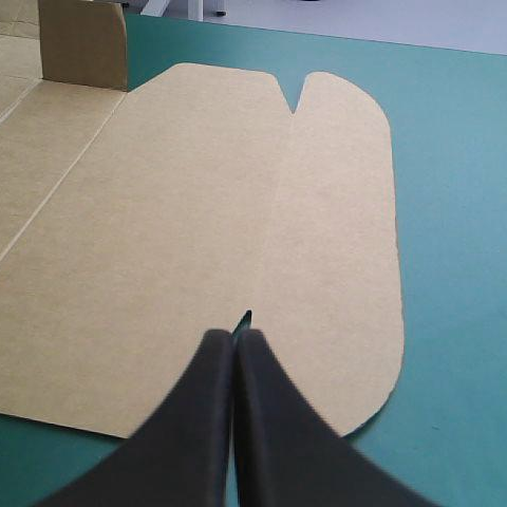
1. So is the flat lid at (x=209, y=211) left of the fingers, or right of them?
Left.
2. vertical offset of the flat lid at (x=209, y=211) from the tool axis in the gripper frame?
Down: 6.3 cm.
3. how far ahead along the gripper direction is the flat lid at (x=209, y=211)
Approximately 29.6 cm.
